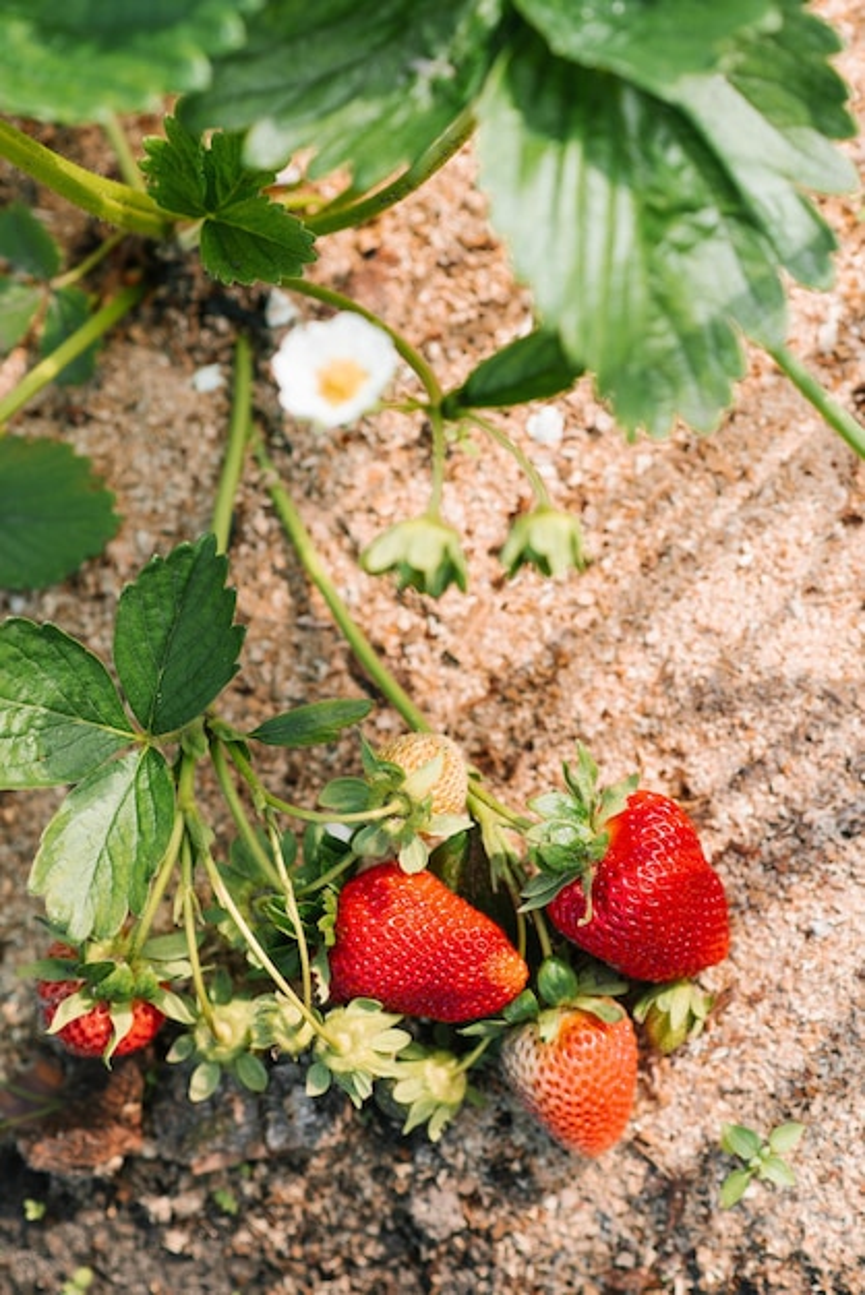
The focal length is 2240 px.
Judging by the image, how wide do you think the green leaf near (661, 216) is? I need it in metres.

0.071 meters

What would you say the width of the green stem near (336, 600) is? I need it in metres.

0.003 meters

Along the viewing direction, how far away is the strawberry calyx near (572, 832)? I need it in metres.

0.423 meters

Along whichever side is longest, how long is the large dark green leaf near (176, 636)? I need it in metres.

0.038 meters

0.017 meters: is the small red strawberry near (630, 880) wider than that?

yes

